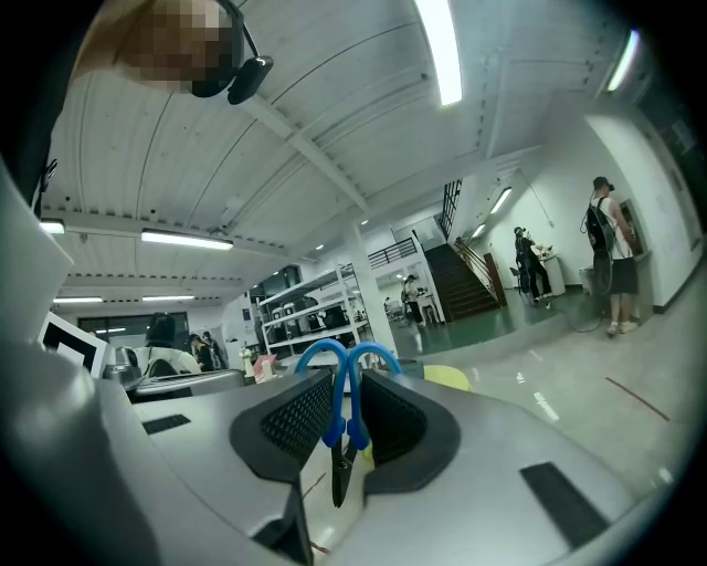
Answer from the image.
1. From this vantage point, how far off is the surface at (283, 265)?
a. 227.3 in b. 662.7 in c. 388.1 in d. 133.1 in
d
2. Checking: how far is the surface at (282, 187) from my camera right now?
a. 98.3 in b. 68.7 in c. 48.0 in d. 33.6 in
b
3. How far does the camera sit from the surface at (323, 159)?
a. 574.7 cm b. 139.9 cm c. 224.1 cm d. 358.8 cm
b
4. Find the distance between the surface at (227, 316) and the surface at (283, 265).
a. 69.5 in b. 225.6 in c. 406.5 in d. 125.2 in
d
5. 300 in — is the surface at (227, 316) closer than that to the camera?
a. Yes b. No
a
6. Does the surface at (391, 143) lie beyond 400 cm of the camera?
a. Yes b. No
b
